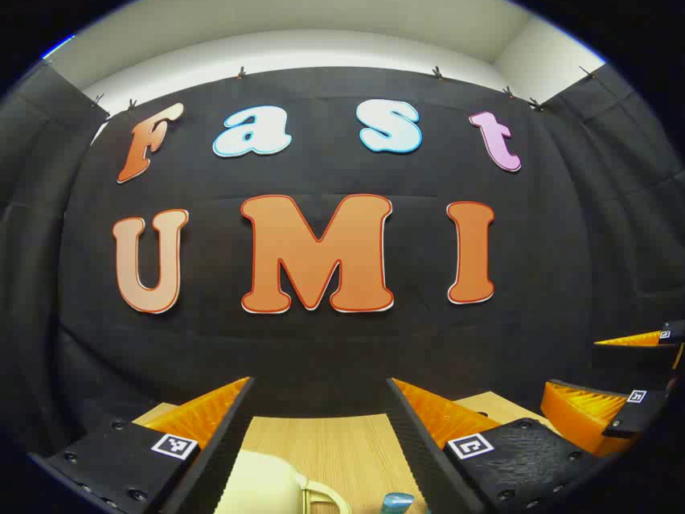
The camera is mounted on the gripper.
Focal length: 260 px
Q: Estimate how far from the lens the wooden table at (x=330, y=450) is. Report lengths in cm.
A: 47.2 centimetres
Q: Using depth, how far is point (x=373, y=425) from the wooden table at (x=330, y=450)? Report lengths in cm.
A: 17.2 centimetres
Q: Point (x=428, y=339) is how far from the camera? Report lengths in cm.
A: 66.8 centimetres
Q: What is the depth value of point (x=283, y=239)? Report lengths in cm.
A: 62.9 centimetres
Q: How far does the camera sit from point (x=373, y=425)? Report lengths in cm.
A: 59.6 centimetres
Q: quick q: point (x=426, y=419) farther from cam than point (x=397, y=362)? Write 1 for yes and 0 for no.
A: 0
Q: Tell me the distance from the viewpoint to point (x=363, y=351). Report lengths in cm.
A: 64.6 centimetres
